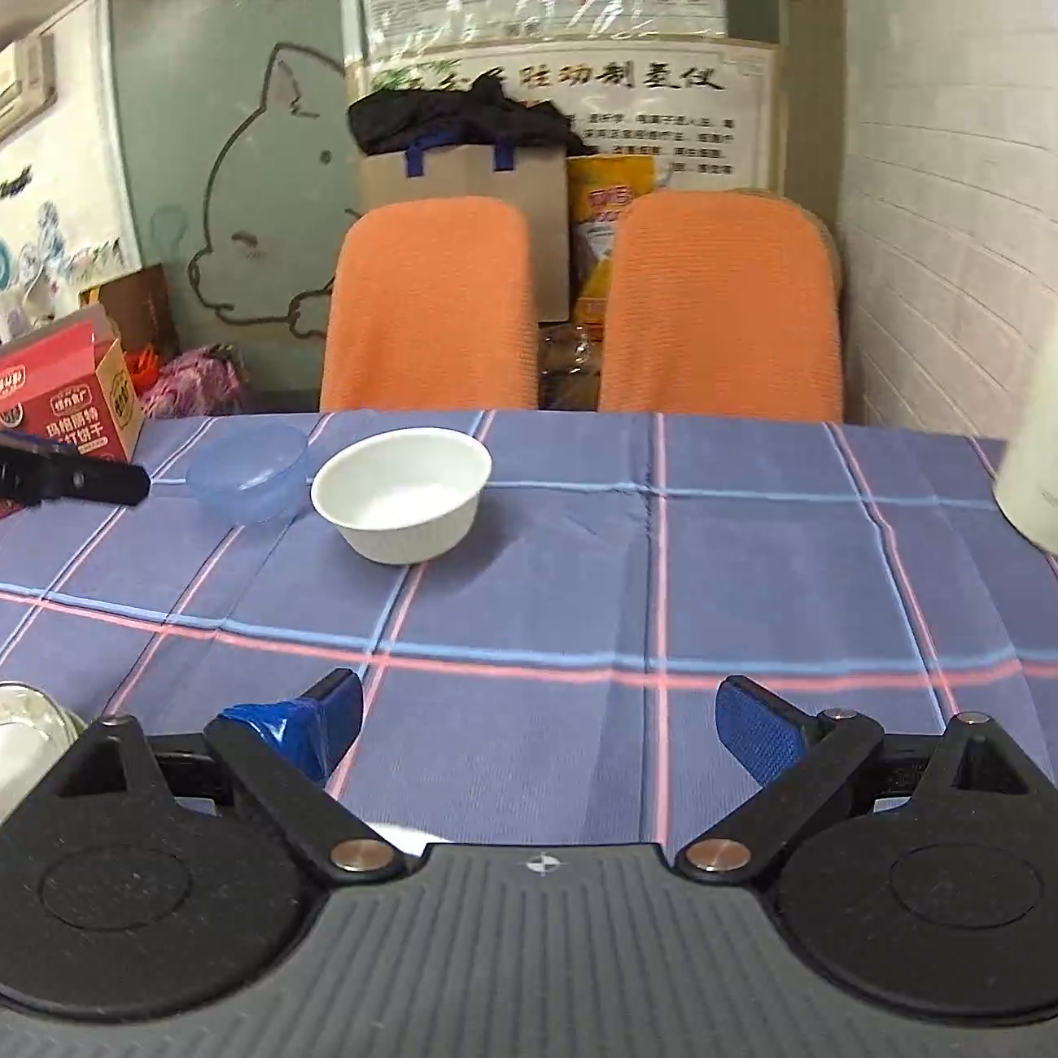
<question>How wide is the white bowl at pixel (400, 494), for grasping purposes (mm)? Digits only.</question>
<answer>109</answer>
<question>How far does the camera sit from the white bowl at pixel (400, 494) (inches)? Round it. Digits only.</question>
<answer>17</answer>
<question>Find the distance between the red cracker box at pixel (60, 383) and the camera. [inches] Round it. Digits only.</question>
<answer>17</answer>
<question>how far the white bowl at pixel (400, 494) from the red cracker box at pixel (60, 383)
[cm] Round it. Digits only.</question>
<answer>39</answer>
